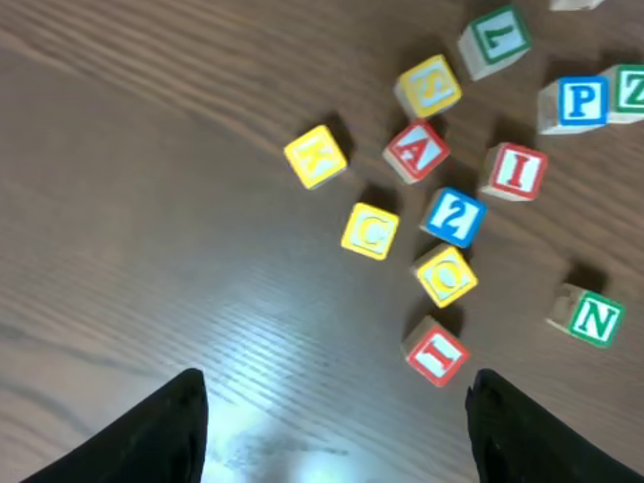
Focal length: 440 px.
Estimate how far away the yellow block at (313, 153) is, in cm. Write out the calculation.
True size ≈ 3.1 cm
Opposite edges: (303, 136), (329, 179)
Apparent size = √((329 - 303)² + (179 - 136)²) = 50 px
Distance = focal length × true size / apparent size = 440 × 3.1 / 50 = 27.3 cm
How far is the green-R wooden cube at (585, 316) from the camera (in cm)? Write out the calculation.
True size ≈ 3.1 cm
Opposite edges: (577, 337), (596, 293)
Apparent size = √((596 - 577)² + (337 - 293)²) = 48 px
Distance = focal length × true size / apparent size = 440 × 3.1 / 48 = 28.4 cm
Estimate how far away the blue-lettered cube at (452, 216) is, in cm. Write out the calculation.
True size ≈ 3.3 cm
Opposite edges: (430, 205), (477, 229)
Apparent size = √((477 - 430)² + (229 - 205)²) = 53 px
Distance = focal length × true size / apparent size = 440 × 3.3 / 53 = 27.4 cm
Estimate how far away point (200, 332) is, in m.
0.316
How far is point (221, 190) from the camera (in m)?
0.309
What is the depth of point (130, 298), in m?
0.316
